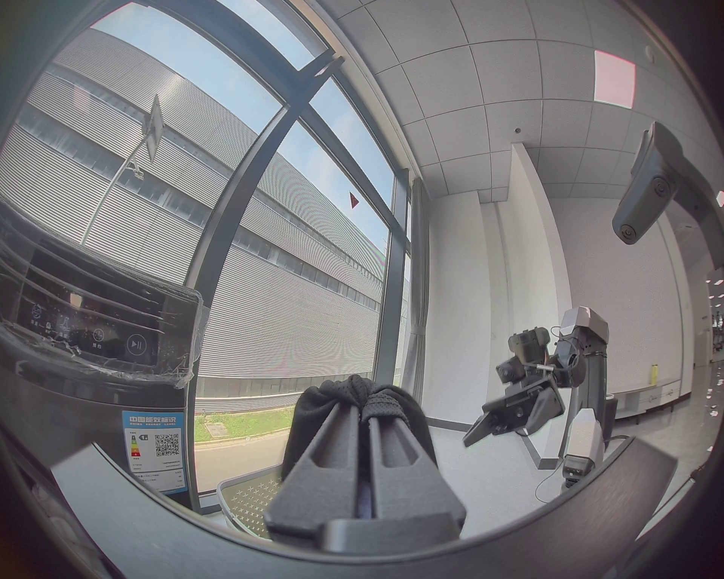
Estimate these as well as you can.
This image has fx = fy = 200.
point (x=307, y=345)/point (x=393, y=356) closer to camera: point (x=307, y=345)
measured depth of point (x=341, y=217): 1113 millimeters
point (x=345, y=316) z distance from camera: 1164 millimeters
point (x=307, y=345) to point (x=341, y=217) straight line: 736 millimeters
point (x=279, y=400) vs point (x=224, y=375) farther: point (x=279, y=400)
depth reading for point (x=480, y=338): 1679 millimeters
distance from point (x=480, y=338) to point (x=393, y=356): 890 millimeters
